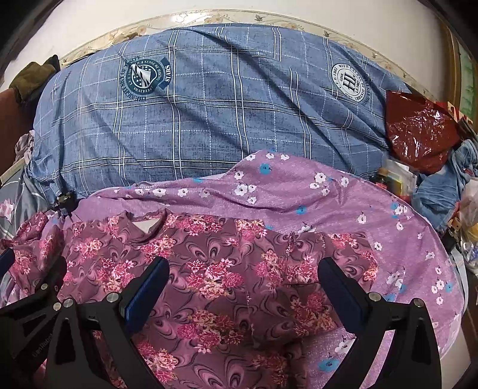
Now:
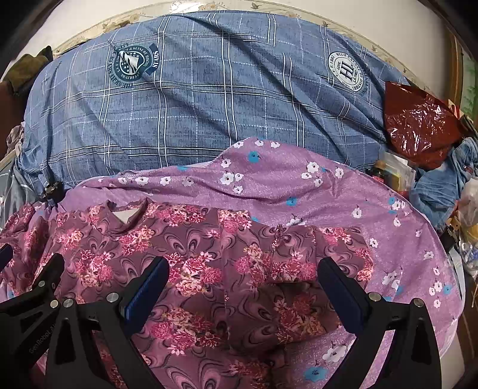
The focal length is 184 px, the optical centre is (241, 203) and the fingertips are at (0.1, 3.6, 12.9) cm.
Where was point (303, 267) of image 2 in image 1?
[314, 269]
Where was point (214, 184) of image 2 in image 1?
[229, 195]
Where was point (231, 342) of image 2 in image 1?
[255, 337]
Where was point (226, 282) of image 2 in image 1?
[248, 285]
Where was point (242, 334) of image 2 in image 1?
[264, 330]
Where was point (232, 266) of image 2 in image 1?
[252, 270]
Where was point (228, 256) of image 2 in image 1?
[248, 262]
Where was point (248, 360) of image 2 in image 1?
[269, 354]
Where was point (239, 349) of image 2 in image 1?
[262, 342]
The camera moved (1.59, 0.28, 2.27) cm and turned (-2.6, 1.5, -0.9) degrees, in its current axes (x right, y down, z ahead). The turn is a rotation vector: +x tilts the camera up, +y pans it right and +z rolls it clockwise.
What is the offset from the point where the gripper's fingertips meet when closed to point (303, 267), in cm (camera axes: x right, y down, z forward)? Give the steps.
In image 1: (314, 269)
Lens distortion: too large to triangulate
Estimated depth ≈ 19.4 cm
Right of the camera ≈ 7.0 cm
Down from the camera ≈ 7.3 cm
Offset = (right, down, depth) - fingertips = (7.0, 7.3, 19.4) - (0.1, 3.6, 12.9) = (6.9, 3.7, 6.5) cm
Between the fingers? no
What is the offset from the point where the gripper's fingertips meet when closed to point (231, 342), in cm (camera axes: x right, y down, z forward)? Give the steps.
In image 1: (255, 337)
Lens distortion: too large to triangulate
Estimated depth ≈ 12.4 cm
Right of the camera ≈ -0.9 cm
Down from the camera ≈ 11.7 cm
Offset = (right, down, depth) - fingertips = (-0.9, 11.7, 12.4) - (0.1, 3.6, 12.9) = (-1.0, 8.1, -0.5) cm
Between the fingers? no
